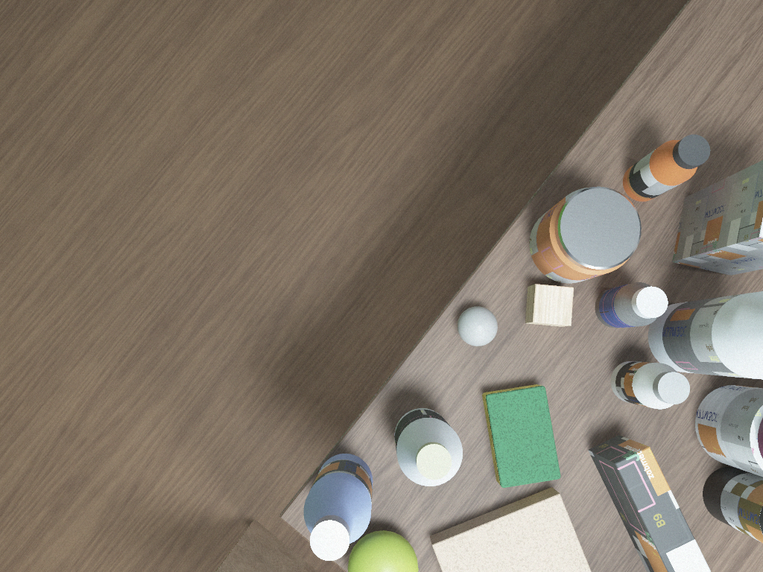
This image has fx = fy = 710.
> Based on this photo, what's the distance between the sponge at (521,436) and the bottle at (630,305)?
175mm.
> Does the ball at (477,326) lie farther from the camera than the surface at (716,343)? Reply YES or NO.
YES.
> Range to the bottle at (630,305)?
688mm.
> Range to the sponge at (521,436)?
736mm.
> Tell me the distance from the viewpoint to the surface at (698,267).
777mm.
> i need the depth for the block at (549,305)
739mm.
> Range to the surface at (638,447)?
690mm.
